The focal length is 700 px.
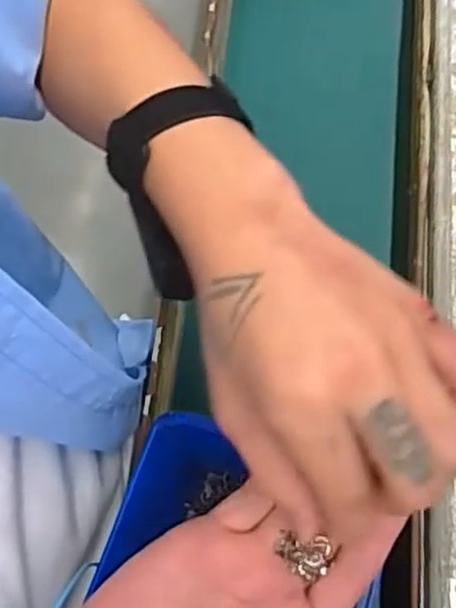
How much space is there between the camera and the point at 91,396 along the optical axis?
0.312 metres

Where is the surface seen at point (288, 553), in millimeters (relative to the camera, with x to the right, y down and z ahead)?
(28, 108, 302)

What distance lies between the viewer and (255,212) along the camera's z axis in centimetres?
27.9

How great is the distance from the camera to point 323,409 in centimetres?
23.0

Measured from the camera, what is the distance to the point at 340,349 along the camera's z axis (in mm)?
236

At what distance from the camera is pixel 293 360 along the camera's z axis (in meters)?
0.237

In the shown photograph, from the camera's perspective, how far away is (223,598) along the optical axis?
0.296 metres

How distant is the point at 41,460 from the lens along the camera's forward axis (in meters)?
0.386

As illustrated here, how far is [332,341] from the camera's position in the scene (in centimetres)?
23.8

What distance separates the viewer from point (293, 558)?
0.299 meters
